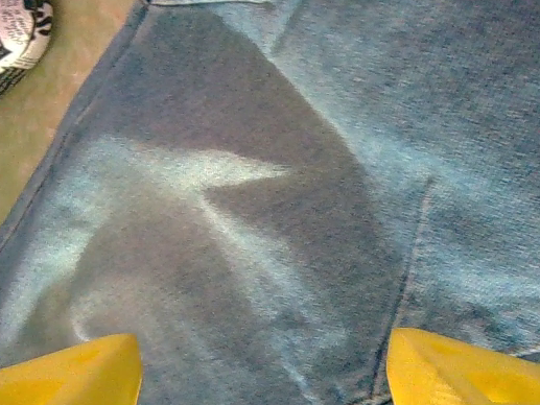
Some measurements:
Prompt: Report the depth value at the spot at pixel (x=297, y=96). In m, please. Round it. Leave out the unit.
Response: 0.16

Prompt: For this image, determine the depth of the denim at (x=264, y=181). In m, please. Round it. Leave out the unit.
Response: 0.17

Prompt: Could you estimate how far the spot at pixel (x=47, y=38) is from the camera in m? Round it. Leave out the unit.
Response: 0.24

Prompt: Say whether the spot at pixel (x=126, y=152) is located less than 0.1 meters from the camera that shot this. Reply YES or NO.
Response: NO.

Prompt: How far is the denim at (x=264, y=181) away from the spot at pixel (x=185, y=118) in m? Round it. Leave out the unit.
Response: 0.05

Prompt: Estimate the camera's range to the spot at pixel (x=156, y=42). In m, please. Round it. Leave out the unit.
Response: 0.20

